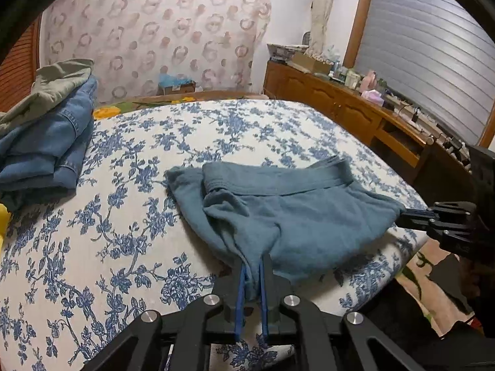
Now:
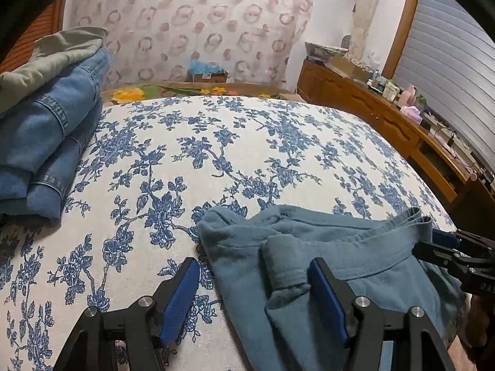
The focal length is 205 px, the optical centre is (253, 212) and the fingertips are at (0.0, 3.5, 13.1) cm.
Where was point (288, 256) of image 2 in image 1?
[213, 172]
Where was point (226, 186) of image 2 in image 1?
[185, 158]
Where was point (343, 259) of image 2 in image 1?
[259, 183]
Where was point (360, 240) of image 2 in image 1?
[275, 174]
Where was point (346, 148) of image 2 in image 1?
[283, 127]
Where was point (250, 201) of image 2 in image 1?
[200, 163]
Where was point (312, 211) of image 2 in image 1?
[242, 165]
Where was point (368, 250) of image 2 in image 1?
[283, 180]
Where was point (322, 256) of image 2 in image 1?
[241, 178]
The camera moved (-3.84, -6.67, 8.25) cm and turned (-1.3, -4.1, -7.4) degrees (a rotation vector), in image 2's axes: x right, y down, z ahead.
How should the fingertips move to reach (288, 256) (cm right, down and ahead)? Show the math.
Match in image 1: (213, 172)
Lens distortion: small
With the camera's turn undone = (213, 172) rotated by (1.3, 4.1, 7.4) degrees = (234, 164)
Parallax in y = 164 − 256 = -92 px
Pixels from centre = 164 − 212 = -48 px
Depth = (focal length × move down − pixels from centre × move ahead) / parallax = (205 × (-6.67) − (-48) × 8.25) / (-92) = (-1367.35 − (-396)) / (-92) = -971.35 / (-92) = 10.6 cm
Right of the camera = (x − centre x) × depth / focal length = (288 − 253) × 10.6 / 205 = 1.8 cm
Down from the camera = (y − centre y) × depth / focal length = (256 − 212) × 10.6 / 205 = 2.3 cm
Offset = (right, down, depth) − fingertips = (1.8, 2.3, 10.6) − (0.0, 3.5, 13.1) = (1.8, -1.2, -2.5) cm
Between the fingers? maybe
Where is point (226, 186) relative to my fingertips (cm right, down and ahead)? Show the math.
Match in image 1: (185, 158)
Lens distortion: too large to triangulate
Depth by eye ≈ 18.2 cm
Right of the camera = (x − centre x) × depth / focal length = (226 − 253) × 18.2 / 205 = -2.4 cm
Down from the camera = (y − centre y) × depth / focal length = (186 − 212) × 18.2 / 205 = -2.3 cm
Offset = (right, down, depth) − fingertips = (-2.4, -2.3, 18.2) − (0.0, 3.5, 13.1) = (-2.4, -5.8, 5.1) cm
Between the fingers? no
